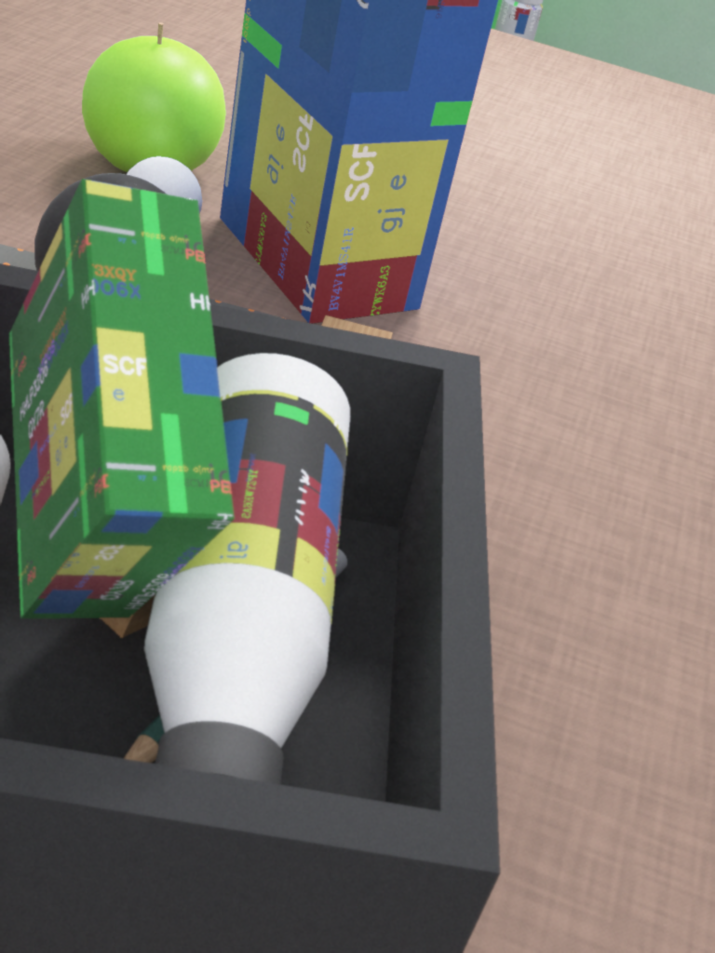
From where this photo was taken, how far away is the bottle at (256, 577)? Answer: approximately 11.2 in
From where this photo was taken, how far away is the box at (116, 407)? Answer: approximately 9.9 in
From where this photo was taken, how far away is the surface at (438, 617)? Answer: approximately 11.8 in
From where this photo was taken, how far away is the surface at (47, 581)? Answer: approximately 11.0 in
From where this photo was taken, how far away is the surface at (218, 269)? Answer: approximately 22.1 in
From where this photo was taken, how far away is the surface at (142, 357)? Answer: approximately 10.2 in
